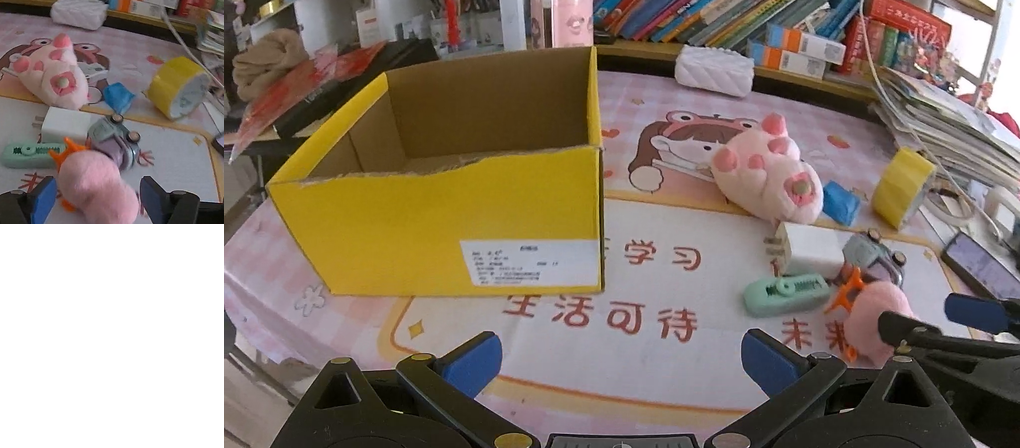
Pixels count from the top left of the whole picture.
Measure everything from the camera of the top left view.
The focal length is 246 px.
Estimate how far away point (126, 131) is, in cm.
24.8
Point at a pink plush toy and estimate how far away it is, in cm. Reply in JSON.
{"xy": [97, 193], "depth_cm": 18.5}
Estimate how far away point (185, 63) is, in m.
0.302
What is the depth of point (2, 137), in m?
0.271
